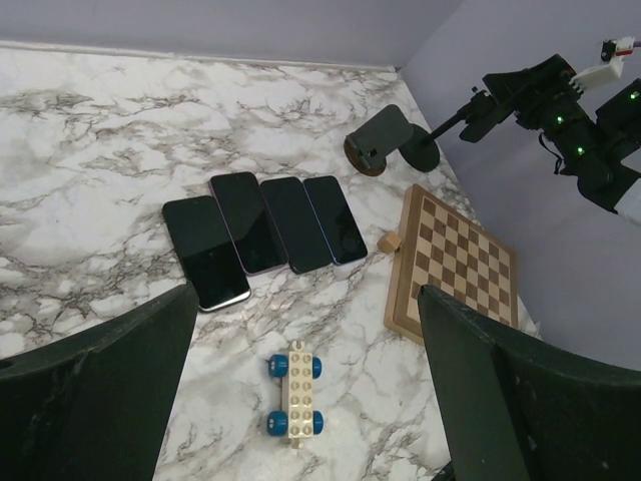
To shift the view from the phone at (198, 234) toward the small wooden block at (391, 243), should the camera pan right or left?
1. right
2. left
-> 1. right
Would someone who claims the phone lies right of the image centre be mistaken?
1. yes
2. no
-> 1. yes
